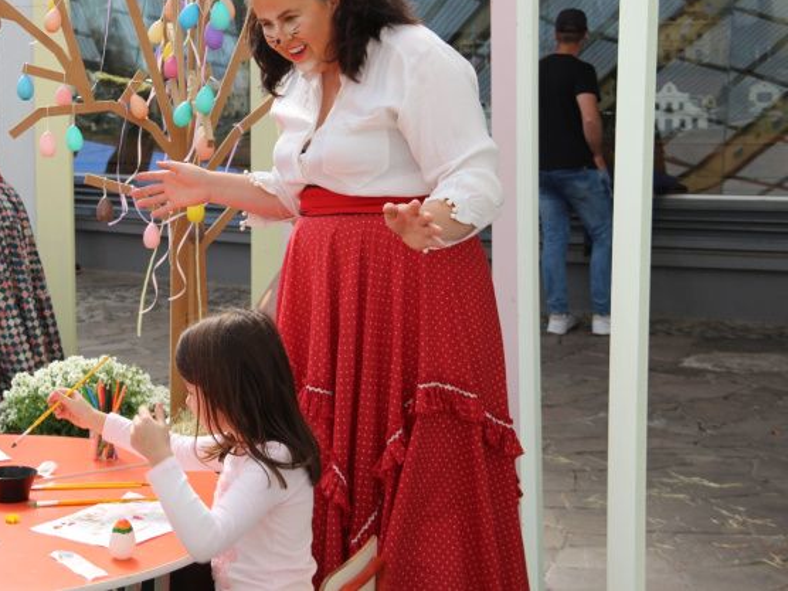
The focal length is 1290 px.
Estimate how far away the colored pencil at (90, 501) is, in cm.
267.6
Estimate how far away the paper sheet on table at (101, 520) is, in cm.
255.5
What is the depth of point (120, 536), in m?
2.359
